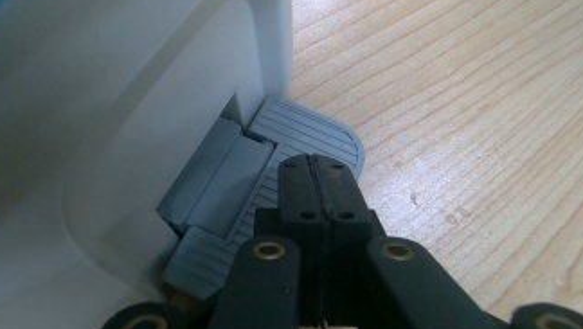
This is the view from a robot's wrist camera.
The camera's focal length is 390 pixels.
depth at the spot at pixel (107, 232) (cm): 7.5
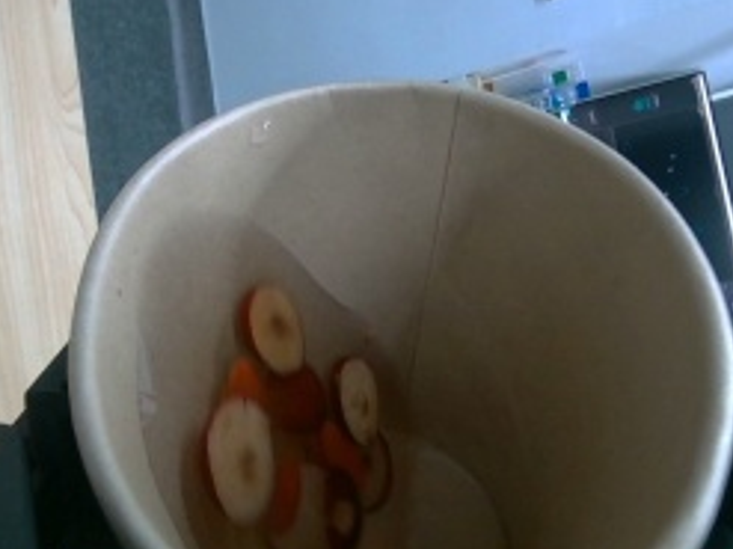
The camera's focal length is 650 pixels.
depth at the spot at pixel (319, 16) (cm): 153.1
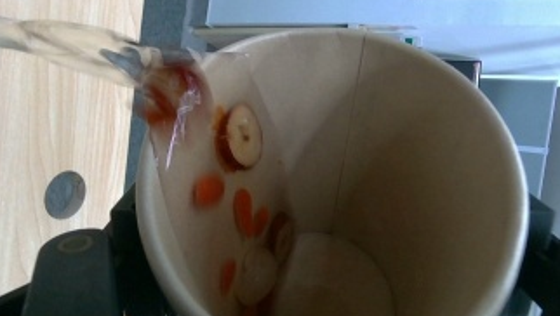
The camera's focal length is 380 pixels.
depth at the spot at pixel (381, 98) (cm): 10.4
